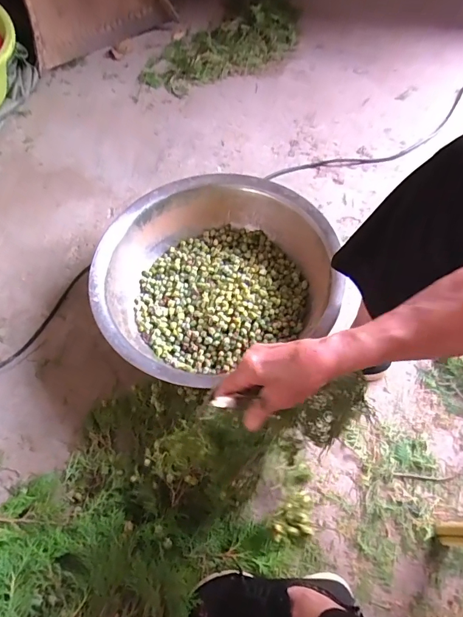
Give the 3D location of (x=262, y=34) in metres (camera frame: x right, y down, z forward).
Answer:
(0.094, -0.849, 1.209)

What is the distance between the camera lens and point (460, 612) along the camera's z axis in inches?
22.15

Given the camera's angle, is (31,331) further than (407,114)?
No

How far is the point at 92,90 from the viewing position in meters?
1.15

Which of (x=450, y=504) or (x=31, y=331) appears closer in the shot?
(x=450, y=504)

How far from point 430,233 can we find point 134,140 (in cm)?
86.0

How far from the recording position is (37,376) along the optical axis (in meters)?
0.73

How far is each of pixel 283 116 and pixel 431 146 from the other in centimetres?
38.9

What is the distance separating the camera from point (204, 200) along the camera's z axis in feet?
2.67

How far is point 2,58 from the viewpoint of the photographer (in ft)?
3.25

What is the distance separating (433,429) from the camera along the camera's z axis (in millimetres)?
675

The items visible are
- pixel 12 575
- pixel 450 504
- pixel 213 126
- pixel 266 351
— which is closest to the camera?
pixel 266 351

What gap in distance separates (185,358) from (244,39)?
1038 mm

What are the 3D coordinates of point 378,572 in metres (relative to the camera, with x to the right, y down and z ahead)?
(0.220, 0.396, 0.585)

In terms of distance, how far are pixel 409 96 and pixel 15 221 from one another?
1102 mm

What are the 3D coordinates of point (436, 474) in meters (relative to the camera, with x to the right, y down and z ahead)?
(0.334, 0.272, 0.642)

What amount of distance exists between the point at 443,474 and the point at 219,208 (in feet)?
2.10

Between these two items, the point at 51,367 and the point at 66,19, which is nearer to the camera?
the point at 51,367

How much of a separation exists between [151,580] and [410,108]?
1233mm

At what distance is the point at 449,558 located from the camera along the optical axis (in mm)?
586

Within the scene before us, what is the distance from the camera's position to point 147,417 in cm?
69.4

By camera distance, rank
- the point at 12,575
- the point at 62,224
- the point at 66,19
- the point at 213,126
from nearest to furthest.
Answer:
the point at 12,575, the point at 62,224, the point at 213,126, the point at 66,19

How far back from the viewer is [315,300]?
2.514 feet
